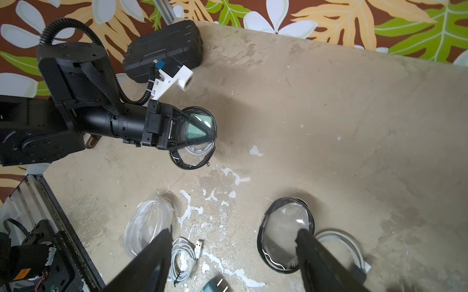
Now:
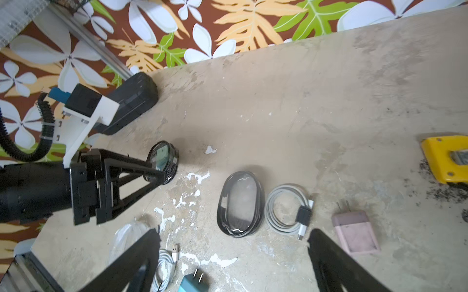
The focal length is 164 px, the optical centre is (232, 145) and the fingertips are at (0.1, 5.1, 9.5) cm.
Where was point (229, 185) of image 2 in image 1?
[276, 206]
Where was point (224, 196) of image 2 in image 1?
[267, 215]
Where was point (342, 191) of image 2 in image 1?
[406, 268]
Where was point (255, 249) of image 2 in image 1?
[288, 284]
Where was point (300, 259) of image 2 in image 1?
out of view
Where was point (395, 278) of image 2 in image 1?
out of view
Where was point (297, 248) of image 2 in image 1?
out of view
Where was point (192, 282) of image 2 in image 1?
[214, 289]
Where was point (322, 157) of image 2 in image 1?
[392, 218]
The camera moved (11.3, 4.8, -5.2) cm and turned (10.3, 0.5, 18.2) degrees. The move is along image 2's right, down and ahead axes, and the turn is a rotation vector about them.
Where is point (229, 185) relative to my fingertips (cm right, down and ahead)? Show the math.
Match in image 1: (276, 206)
Lens distortion: small
With the camera's turn undone = (276, 206) rotated by (-10.3, -0.5, -18.2) degrees = (301, 223)
Shift in x = 301 - 229 = 72 px
Pixels from centre = 301 - 232 = 69 px
Depth = (focal length * move right - pixels from centre * move ahead) / shift = (164 * 11.3 - 69 * (-5.2)) / 72 = (1853.2 - (-358.8)) / 72 = 2212 / 72 = 30.7 cm
Right of the camera ≈ -0.7 cm
Down from the camera ≈ 6.9 cm
Offset = (right, down, depth) - fingertips = (-0.7, 6.9, 30.7) - (0.1, 5.1, 9.5) = (-0.8, 1.8, 21.2) cm
If I closed now, would that point be between the fingertips? no
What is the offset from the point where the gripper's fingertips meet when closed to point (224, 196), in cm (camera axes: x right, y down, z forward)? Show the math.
Match in image 1: (267, 215)
Lens distortion: small
With the camera's turn undone = (267, 215) rotated by (-10.3, -0.5, -18.2) degrees = (296, 236)
Shift in x = 296 - 224 = 72 px
Pixels from centre = 296 - 232 = 64 px
Depth = (focal length * move right - pixels from centre * move ahead) / shift = (164 * 11.3 - 64 * (-5.2)) / 72 = (1853.2 - (-332.8)) / 72 = 2186 / 72 = 30.4 cm
Right of the camera ≈ -1.5 cm
Down from the camera ≈ 8.8 cm
Offset = (right, down, depth) - fingertips = (-1.5, 8.8, 30.4) - (0.1, 5.1, 9.5) = (-1.6, 3.7, 20.9) cm
If I closed now, would that point be between the fingertips? no
